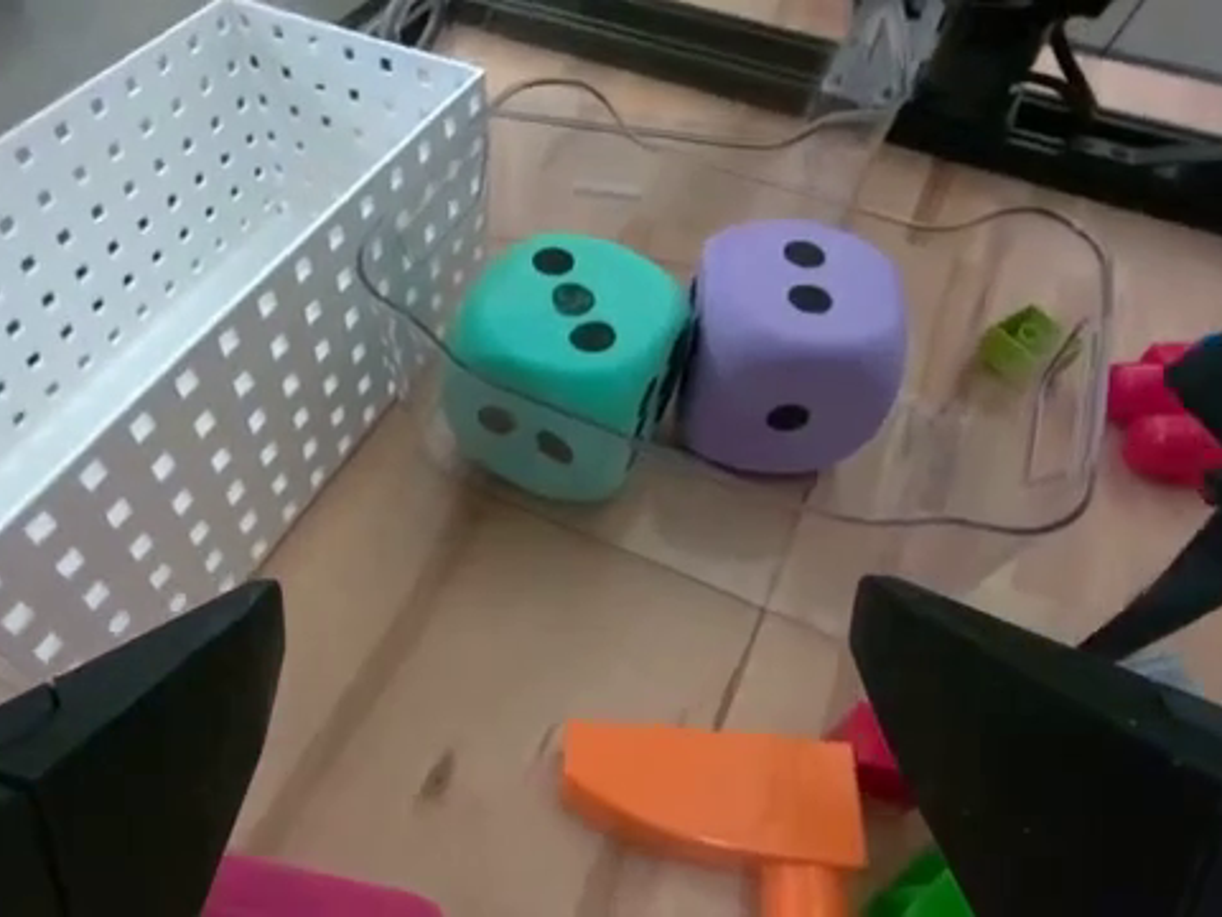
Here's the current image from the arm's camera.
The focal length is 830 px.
Query: Suppose the fingers open to 20 centimeters. Is the purple die at (793, 383) narrow enough to slip between them? (yes/no)
Result: yes
Query: Can you tell me if the purple die at (793, 383) is right or left of the white basket at (42, 396) in this shot?
Result: right
Query: Imagine someone sliding the white basket at (42, 396) over to the teal die at (574, 319). Right or left, in the image?
Result: right
